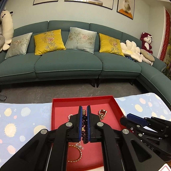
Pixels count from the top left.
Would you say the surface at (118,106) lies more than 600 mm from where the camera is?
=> No
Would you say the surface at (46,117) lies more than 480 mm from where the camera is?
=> No
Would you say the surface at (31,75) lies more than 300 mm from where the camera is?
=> Yes
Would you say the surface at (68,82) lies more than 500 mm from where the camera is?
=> Yes
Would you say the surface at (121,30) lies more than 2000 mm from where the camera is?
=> No
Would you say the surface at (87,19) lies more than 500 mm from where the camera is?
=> Yes
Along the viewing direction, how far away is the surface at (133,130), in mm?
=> 111
